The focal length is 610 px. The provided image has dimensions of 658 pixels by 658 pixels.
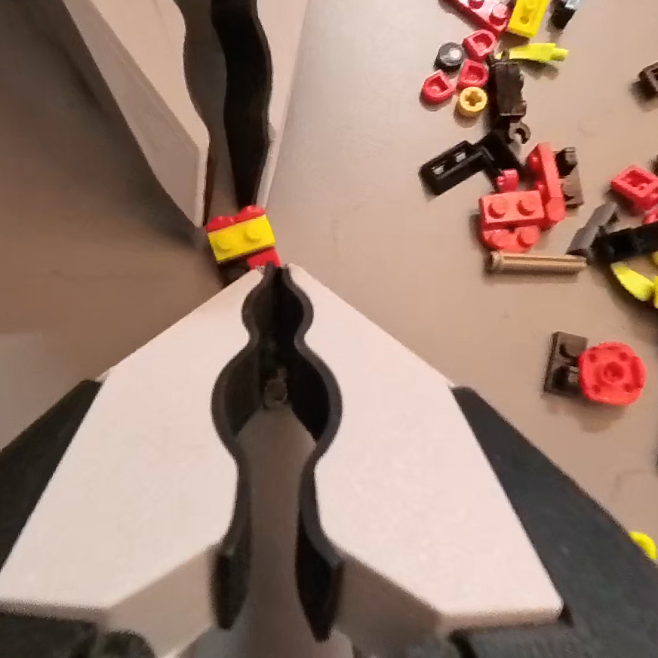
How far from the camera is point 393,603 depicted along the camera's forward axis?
68mm

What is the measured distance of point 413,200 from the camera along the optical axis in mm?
173

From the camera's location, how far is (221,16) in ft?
0.460

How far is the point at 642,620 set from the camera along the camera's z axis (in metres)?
0.066

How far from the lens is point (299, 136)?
17.3cm

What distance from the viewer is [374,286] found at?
6.60 inches

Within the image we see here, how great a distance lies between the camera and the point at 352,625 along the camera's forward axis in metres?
0.075

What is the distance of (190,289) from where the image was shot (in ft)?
0.534
